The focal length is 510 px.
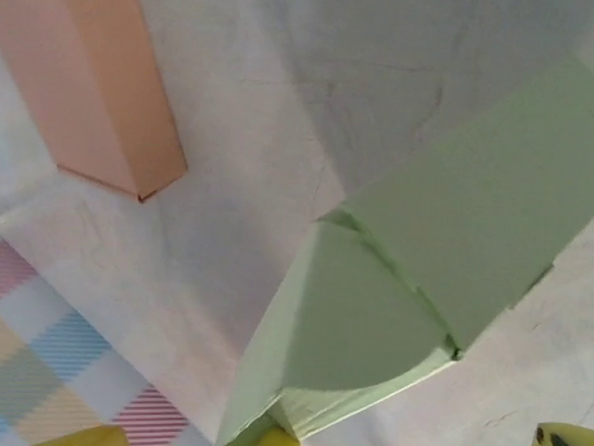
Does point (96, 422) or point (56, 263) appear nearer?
point (56, 263)

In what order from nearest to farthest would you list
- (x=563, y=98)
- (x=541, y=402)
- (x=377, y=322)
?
(x=377, y=322)
(x=563, y=98)
(x=541, y=402)

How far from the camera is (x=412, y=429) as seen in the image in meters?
0.36

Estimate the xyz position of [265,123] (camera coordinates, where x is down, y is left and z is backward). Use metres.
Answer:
(-0.054, 0.017, -0.282)

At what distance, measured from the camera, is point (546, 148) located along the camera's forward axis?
130 millimetres

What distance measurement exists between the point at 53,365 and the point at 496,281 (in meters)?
0.81

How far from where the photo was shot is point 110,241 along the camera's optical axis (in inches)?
20.67

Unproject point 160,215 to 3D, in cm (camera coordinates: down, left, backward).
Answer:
(-0.6, 11.1, -42.3)

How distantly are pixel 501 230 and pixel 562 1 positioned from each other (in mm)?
95

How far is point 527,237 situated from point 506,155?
23 millimetres

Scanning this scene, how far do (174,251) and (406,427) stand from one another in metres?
0.24

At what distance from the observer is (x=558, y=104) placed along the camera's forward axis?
0.14 metres

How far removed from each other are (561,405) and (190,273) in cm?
30.7

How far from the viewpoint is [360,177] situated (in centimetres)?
25.9

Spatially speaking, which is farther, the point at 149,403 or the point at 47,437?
the point at 149,403

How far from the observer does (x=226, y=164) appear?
326 mm

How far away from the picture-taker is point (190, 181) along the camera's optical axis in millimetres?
364

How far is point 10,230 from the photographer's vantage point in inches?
29.58

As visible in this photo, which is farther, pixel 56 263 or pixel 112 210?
pixel 56 263

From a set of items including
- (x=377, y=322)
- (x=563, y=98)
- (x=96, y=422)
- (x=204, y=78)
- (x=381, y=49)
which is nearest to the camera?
(x=377, y=322)

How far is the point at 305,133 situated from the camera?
267mm

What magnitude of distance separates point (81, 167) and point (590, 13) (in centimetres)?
31.6

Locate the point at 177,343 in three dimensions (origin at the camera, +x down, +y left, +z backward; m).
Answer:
(0.135, 0.134, -0.569)
